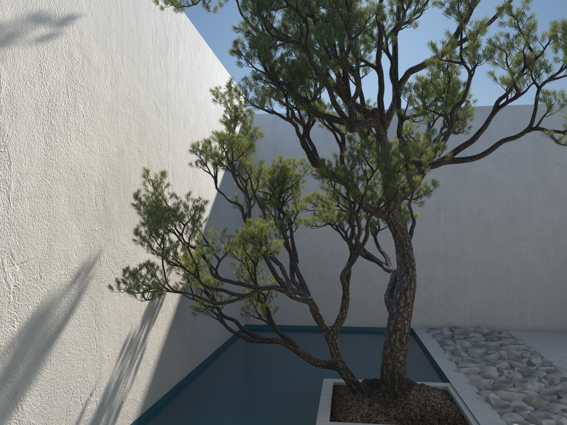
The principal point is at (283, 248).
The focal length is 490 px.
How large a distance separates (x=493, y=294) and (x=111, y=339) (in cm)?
484

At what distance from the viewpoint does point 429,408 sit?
3.19m

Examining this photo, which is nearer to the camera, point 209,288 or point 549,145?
point 209,288

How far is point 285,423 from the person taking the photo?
317 centimetres

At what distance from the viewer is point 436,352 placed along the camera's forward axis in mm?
4893

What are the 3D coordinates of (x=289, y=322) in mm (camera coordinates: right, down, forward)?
(83, 976, 6382)

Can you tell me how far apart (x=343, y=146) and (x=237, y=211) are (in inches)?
126

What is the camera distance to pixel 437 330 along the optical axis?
19.2ft

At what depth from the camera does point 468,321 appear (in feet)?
20.0

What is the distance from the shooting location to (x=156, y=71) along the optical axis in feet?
11.3

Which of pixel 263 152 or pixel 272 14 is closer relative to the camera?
pixel 272 14

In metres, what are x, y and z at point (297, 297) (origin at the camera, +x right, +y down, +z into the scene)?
(0.09, 0.33, 3.20)

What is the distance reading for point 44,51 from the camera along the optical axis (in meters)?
2.17

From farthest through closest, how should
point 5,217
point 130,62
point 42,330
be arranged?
point 130,62
point 42,330
point 5,217

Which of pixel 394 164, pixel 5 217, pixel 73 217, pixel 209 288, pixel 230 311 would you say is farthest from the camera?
pixel 230 311

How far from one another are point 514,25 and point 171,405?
3.13m

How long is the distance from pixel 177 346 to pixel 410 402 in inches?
71.1

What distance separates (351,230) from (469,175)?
3695 mm

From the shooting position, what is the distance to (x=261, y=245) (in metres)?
2.90

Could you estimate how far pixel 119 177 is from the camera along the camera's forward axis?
2.88m

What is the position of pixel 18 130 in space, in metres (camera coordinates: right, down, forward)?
(-1.08, -0.48, 2.00)

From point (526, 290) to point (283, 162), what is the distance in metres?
3.81

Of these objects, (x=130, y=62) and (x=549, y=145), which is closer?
(x=130, y=62)
